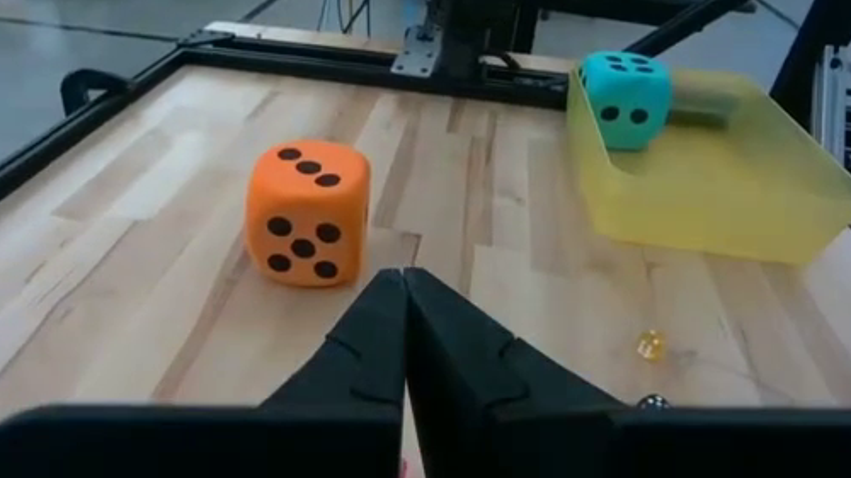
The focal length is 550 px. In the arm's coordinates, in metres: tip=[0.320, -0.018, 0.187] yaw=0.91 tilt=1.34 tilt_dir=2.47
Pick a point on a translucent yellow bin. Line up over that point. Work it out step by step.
Translucent yellow bin: at (751, 203)
Spot straight below the gripper: below the picture
Offset right in the picture ≈ 0.290 m
Offset up in the picture ≈ 0.256 m
Picture right, in the arm's axes = (cos(yaw), sin(yaw)) = (cos(0.91), sin(0.91)) = (0.614, 0.790)
Picture up, in the arm's axes = (-sin(yaw), cos(yaw)) = (-0.790, 0.614)
Move = offset right × picture right + offset up × picture up = 0.290 × (0.614, 0.790) + 0.256 × (-0.790, 0.614) = (-0.024, 0.386) m
Target = tip + move = (0.320, -0.018) + (-0.024, 0.386) = (0.296, 0.368) m
Distance to move = √((-0.024)² + 0.386²) = 0.387 m
Lined up already (within 0.02 m)? 0.387 ≥ 0.02, so no
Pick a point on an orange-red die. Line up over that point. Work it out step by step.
Orange-red die: at (312, 172)
Spot straight below the gripper: below the picture
Offset right in the picture ≈ -0.036 m
Offset up in the picture ≈ 0.243 m
Picture right, in the arm's axes = (cos(yaw), sin(yaw)) = (cos(0.91), sin(0.91)) = (0.614, 0.790)
Picture up, in the arm's axes = (-sin(yaw), cos(yaw)) = (-0.790, 0.614)
Move = offset right × picture right + offset up × picture up = -0.036 × (0.614, 0.790) + 0.243 × (-0.790, 0.614) = (-0.214, 0.121) m
Target = tip + move = (0.320, -0.018) + (-0.214, 0.121) = (0.106, 0.103) m
Distance to move = √((-0.214)² + 0.121²) = 0.246 m
Lined up already (within 0.02 m)? 0.246 ≥ 0.02, so no
